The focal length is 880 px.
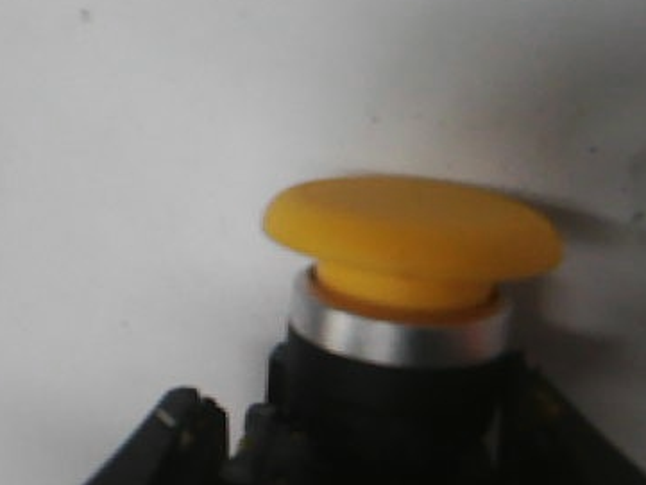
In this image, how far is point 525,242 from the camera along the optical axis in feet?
0.339

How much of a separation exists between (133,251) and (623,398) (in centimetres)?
7.5

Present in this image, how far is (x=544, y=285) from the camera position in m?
0.124

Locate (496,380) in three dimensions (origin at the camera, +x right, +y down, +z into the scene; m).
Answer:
(0.021, 0.017, 0.109)

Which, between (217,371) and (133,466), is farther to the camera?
(217,371)

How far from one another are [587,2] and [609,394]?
0.054m

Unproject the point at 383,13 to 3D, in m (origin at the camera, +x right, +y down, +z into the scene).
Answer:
(0.008, -0.032, 0.121)

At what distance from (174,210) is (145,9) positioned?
0.030 metres

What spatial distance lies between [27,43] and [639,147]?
0.090 metres

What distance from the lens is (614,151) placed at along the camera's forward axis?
11.8 centimetres

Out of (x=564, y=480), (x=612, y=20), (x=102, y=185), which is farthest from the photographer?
(x=102, y=185)

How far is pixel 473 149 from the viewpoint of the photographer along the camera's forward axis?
0.122 metres

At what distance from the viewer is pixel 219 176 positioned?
0.130 m

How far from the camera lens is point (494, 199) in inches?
4.52

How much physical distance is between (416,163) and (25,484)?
0.274 feet

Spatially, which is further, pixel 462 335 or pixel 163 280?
pixel 163 280

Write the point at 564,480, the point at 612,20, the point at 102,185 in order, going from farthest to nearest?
the point at 102,185
the point at 612,20
the point at 564,480

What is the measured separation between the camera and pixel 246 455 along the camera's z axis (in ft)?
0.360

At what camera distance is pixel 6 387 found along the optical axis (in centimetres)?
14.5

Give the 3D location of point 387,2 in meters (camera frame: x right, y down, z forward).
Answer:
(0.009, -0.033, 0.120)

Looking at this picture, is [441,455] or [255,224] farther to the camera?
[255,224]

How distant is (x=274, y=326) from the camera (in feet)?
0.437

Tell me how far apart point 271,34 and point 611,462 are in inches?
2.85
